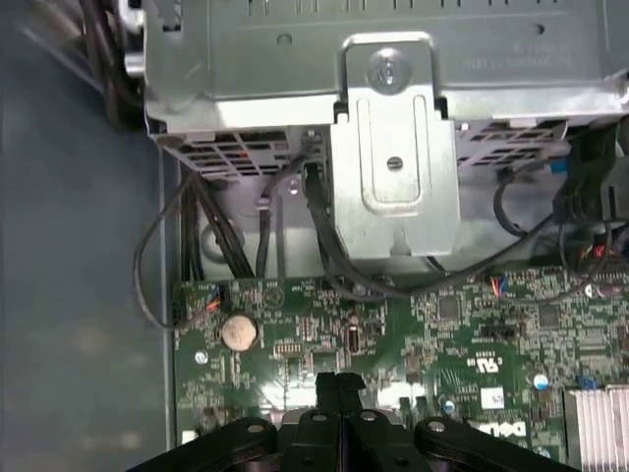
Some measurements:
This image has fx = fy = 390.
Q: Pick the farther one: the coin battery at (240, 331) or the metal drive cage at (393, 148). Tell me briefly.
A: My answer is the coin battery.
Q: Can I get the width of the coin battery at (240, 331)? Tell me briefly.
A: 2.1 centimetres wide.
Q: What is the distance between the coin battery at (240, 331) and the metal drive cage at (393, 148), measured point to point? Tell me briefly.
A: Approximately 13.5 centimetres.
